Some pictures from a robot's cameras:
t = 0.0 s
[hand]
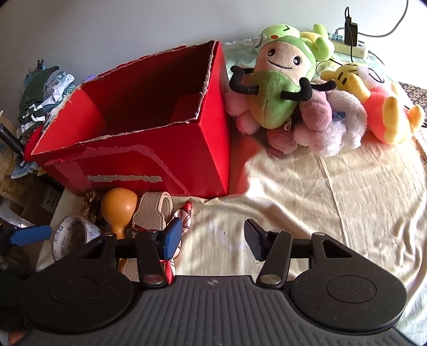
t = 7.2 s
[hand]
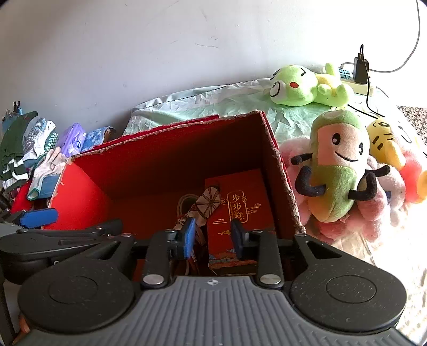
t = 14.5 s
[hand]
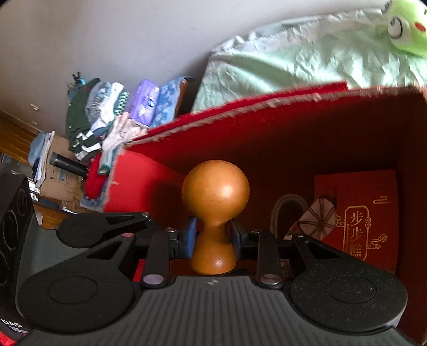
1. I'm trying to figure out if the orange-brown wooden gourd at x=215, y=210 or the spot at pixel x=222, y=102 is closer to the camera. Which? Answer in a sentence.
Comparing the orange-brown wooden gourd at x=215, y=210 with the spot at pixel x=222, y=102, the nearer to the camera is the orange-brown wooden gourd at x=215, y=210.
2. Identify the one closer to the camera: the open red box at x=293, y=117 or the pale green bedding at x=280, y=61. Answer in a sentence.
From the camera's viewpoint, the closer of the open red box at x=293, y=117 and the pale green bedding at x=280, y=61 is the open red box.
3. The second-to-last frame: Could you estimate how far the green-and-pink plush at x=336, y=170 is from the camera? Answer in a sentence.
The distance from the camera to the green-and-pink plush at x=336, y=170 is 0.174 metres.
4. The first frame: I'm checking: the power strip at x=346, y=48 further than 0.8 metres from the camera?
no
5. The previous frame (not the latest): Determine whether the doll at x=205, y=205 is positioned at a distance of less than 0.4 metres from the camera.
yes
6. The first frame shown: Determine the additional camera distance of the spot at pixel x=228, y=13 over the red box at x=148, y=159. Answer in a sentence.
With the red box at x=148, y=159 set to zero depth, the spot at pixel x=228, y=13 sits at 0.274 metres.
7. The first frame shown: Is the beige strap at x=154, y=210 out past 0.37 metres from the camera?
no
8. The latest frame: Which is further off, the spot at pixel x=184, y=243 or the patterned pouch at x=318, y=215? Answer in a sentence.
Between the spot at pixel x=184, y=243 and the patterned pouch at x=318, y=215, the object deeper in the scene is the patterned pouch at x=318, y=215.
